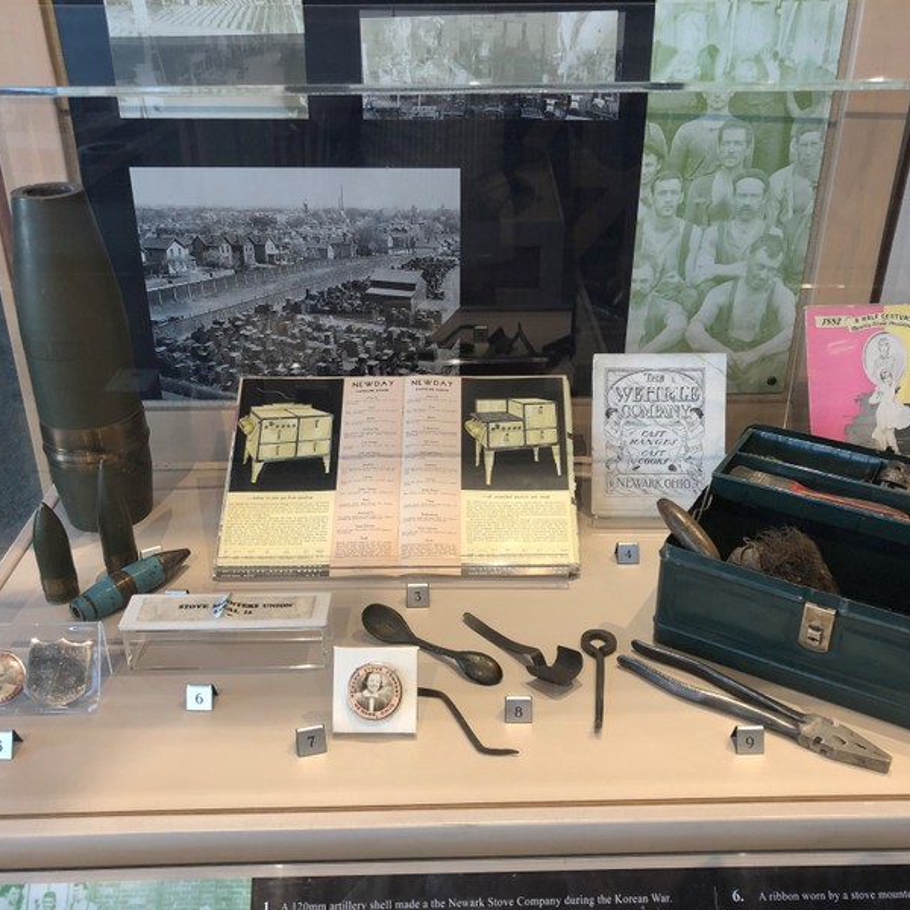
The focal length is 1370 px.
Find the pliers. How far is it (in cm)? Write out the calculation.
Position in the image: (756, 707)
Edge pixels: (619, 655), (889, 765)
Span in pixels = sqrt((889 - 619)^2 + (765 - 655)^2) = 292 px
Real span ≈ 24.8 cm
Depth = focal length * real span / span in pixels = 1370 * 24.8 / 292 = 116.4 cm
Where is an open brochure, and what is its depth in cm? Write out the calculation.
Position in the image: (399, 476)
Edge pixels: (226, 486), (572, 470)
Span in pixels = sqrt((572 - 226)^2 + (486 - 470)^2) = 346 px
Real span ≈ 35.1 cm
Depth = focal length * real span / span in pixels = 1370 * 35.1 / 346 = 139.0 cm
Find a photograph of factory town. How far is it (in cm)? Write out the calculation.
Position in the image: (298, 272)
Edge pixels: (146, 278), (458, 266)
Span in pixels = sqrt((458 - 146)^2 + (278 - 266)^2) = 312 px
Real span ≈ 32.9 cm
Depth = focal length * real span / span in pixels = 1370 * 32.9 / 312 = 144.5 cm
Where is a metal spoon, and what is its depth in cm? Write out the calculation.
Position in the image: (407, 636)
Edge pixels: (363, 613), (501, 678)
Span in pixels = sqrt((501 - 363)^2 + (678 - 613)^2) = 153 px
Real span ≈ 14.1 cm
Depth = focal length * real span / span in pixels = 1370 * 14.1 / 153 = 126.3 cm
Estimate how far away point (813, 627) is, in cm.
117.2
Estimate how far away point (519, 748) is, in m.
1.159
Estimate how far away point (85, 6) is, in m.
1.328
